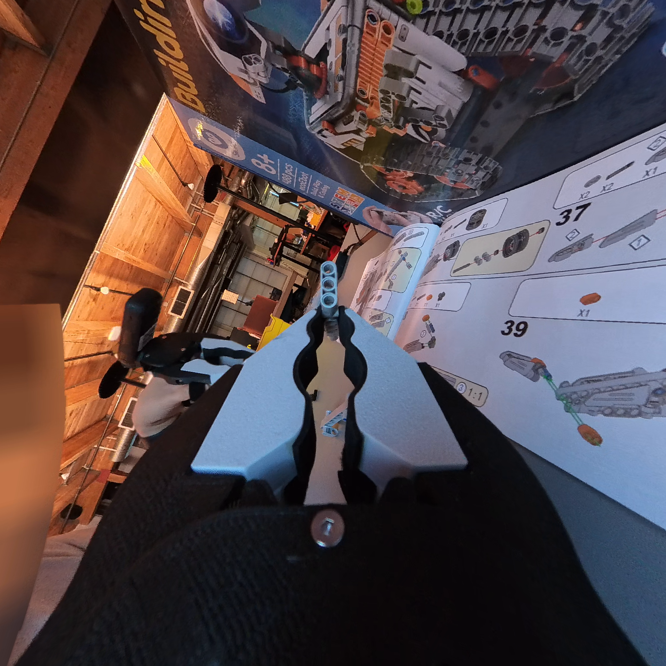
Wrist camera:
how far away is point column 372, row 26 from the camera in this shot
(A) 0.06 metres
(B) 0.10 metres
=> (B)
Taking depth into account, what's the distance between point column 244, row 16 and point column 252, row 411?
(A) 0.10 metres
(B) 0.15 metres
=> (B)
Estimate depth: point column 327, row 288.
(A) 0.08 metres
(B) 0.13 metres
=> (B)
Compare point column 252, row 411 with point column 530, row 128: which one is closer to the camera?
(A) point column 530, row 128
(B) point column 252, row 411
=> (B)
